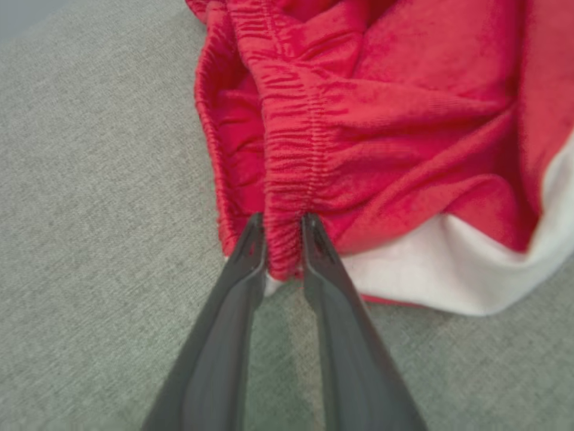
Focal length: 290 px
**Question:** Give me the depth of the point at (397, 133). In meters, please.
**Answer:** 0.100 m.

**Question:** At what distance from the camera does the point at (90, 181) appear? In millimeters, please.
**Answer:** 128 mm.

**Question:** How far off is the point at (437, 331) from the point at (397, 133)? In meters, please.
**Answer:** 0.067 m.

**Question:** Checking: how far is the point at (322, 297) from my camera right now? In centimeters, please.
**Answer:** 7.2 cm.

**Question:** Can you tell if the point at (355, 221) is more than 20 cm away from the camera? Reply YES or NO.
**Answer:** NO.

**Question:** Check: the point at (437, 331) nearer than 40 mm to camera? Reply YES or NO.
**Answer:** NO.

